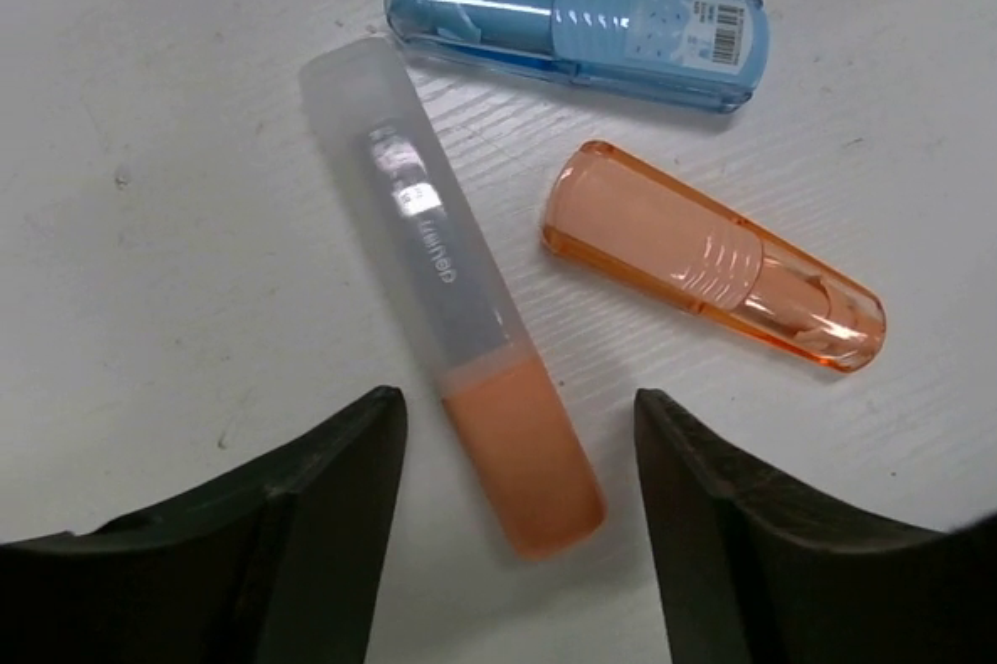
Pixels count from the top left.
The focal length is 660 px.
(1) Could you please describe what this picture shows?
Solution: Three small plastic items, which look like stationery, lie on a pale surface, with two gripper fingers reaching in from the bottom of the view.
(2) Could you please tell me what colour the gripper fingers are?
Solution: Black or very dark.
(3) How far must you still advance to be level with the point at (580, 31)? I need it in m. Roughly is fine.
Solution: 0.06 m
